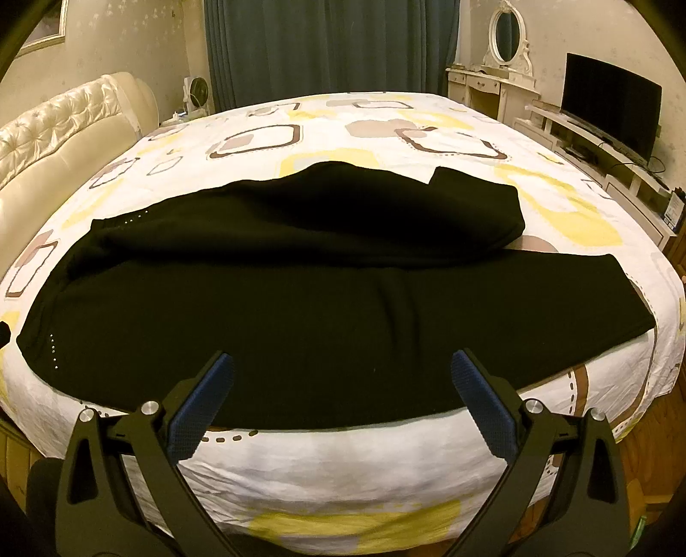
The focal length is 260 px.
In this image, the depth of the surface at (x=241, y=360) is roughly 17.9 cm.
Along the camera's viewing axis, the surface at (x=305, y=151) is 49.6 cm out.
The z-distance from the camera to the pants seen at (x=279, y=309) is 21.1 cm.
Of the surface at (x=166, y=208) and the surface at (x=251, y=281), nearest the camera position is the surface at (x=251, y=281).
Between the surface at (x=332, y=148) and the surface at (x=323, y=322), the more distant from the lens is the surface at (x=332, y=148).
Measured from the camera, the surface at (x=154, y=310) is 20.9 cm away.
